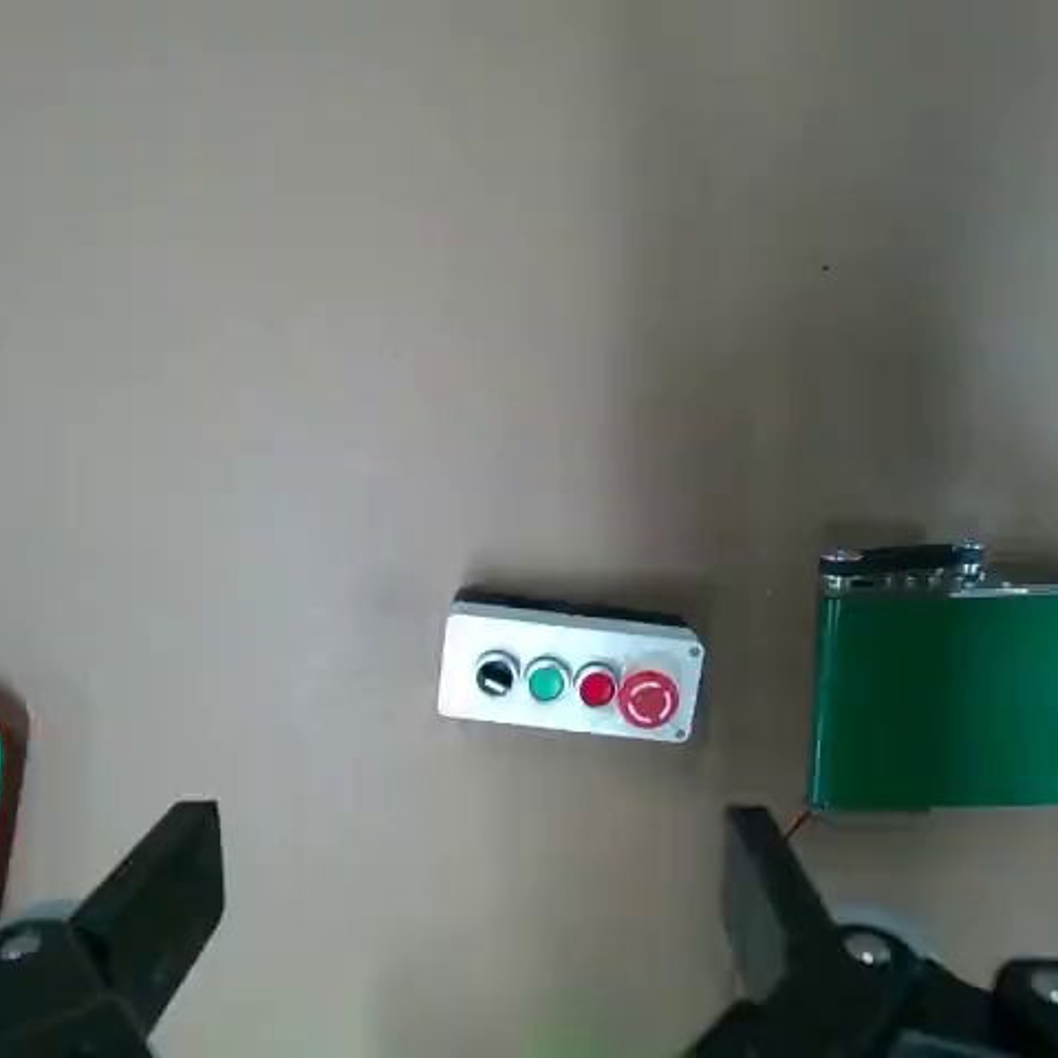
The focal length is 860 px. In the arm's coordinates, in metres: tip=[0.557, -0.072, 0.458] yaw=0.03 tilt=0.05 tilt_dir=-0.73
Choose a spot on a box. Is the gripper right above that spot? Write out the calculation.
Box: at (571, 671)
Spot straight below the gripper: (499, 509)
Offset right in the picture ≈ 0.047 m
Offset up in the picture ≈ -0.098 m
Picture right, in the arm's axes = (cos(yaw), sin(yaw)) = (cos(0.03), sin(0.03)) = (1.000, 0.030)
Picture up, in the arm's axes = (-sin(yaw), cos(yaw)) = (-0.030, 1.000)
Move = offset right * picture right + offset up * picture up = 0.047 * (1.000, 0.030) + (-0.098) * (-0.030, 1.000) = (0.050, -0.097) m
Goal = tip + move = (0.557, -0.072) + (0.050, -0.097) = (0.607, -0.169) m
Length of the move = sqrt(0.050^2 + (-0.097)^2) = 0.109 m
Lined up (within 0.02 m)? 0.109 >= 0.02, so no
